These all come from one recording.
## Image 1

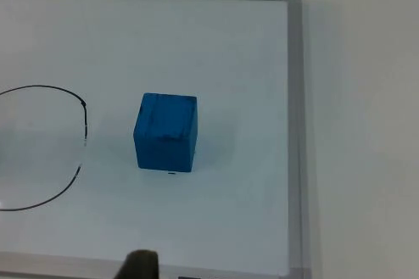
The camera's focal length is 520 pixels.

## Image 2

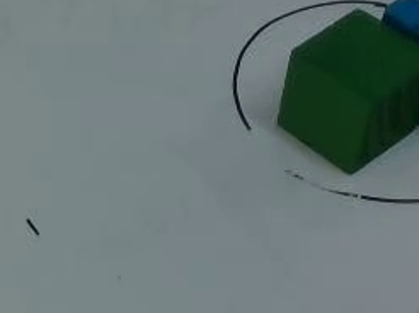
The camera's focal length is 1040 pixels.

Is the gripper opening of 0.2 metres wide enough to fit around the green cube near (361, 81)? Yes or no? Yes.
